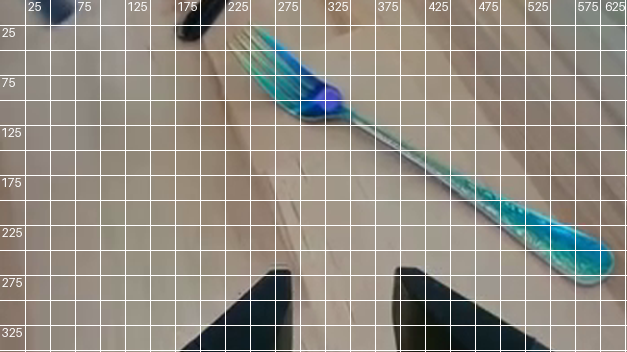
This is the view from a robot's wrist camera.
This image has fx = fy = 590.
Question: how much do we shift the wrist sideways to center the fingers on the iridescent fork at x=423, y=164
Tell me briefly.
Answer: 1.9 inches to the right.

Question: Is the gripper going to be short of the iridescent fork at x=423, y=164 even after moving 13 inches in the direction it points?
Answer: no

